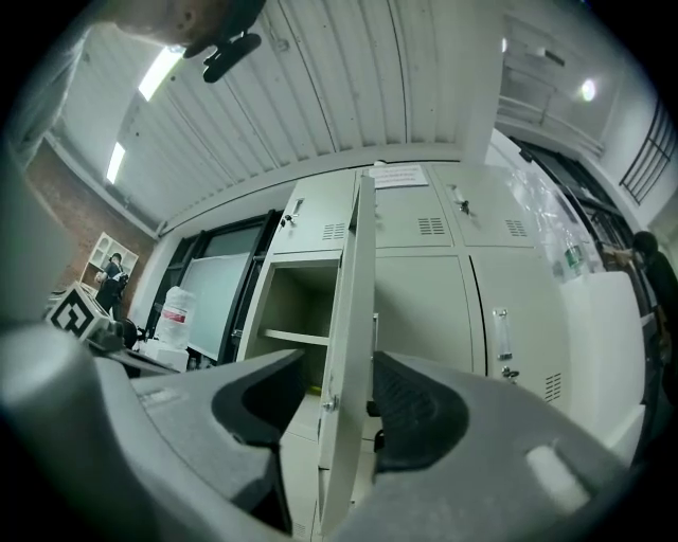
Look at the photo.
Input: How far from the camera would you say the spot at pixel (202, 203) is?
A. 0.58 m B. 2.12 m C. 1.11 m D. 4.04 m
Output: B
Input: Is the spot at pixel (274, 397) nearer to the point the photo was taken from than the spot at pixel (278, 266)?
A. No B. Yes
Output: B
Input: Depth order question: does the spot at pixel (331, 178) come after the spot at pixel (229, 162) going away from the camera?
A. Yes B. No
Output: B
Input: Please tell me the depth of the spot at pixel (309, 164) as seen from the camera.
A. 1.56 m B. 3.18 m
Output: A
Input: does the spot at pixel (235, 210) exceed 4 m in distance from the camera
A. No B. Yes
Output: A
